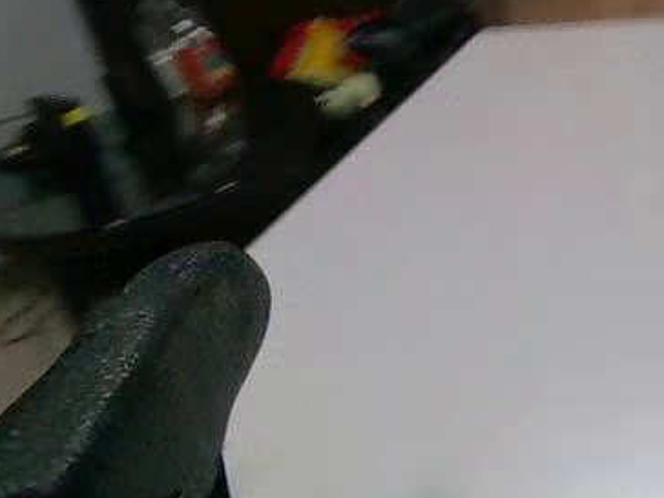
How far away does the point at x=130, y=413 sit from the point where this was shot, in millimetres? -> It's 68 millimetres away.
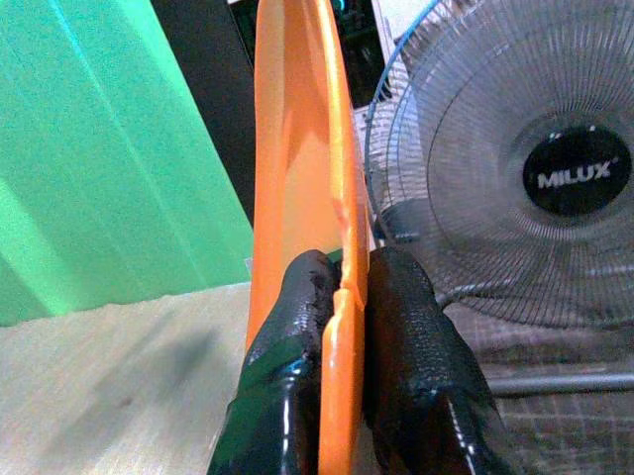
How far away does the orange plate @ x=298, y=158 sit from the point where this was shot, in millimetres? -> It's 168 millimetres away.
